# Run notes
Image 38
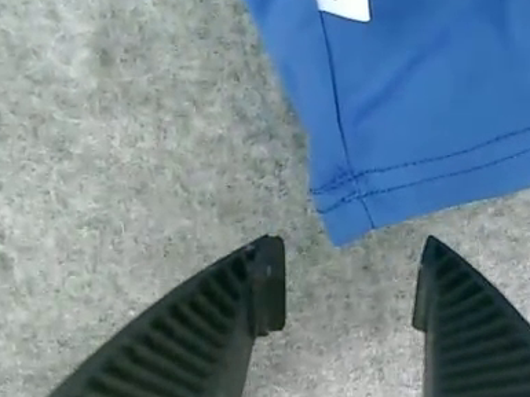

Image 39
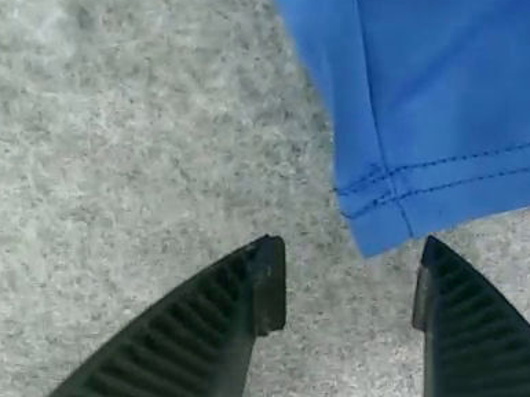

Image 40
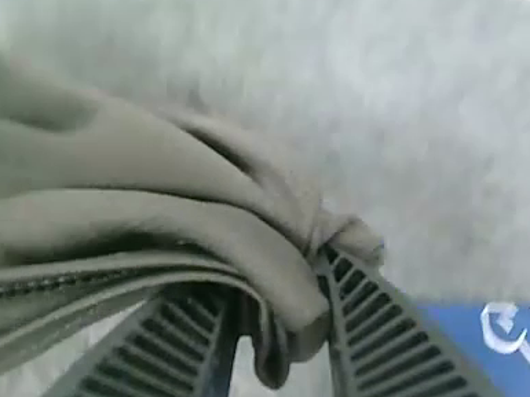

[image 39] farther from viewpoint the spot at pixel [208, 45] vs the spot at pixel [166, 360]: The spot at pixel [208, 45]
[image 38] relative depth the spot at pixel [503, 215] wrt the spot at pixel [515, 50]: 2.0 inches
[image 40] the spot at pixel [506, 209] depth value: 15.9 inches
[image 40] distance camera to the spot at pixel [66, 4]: 16.6 inches
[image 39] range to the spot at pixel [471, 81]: 5.1 inches
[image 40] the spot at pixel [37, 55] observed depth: 16.0 inches
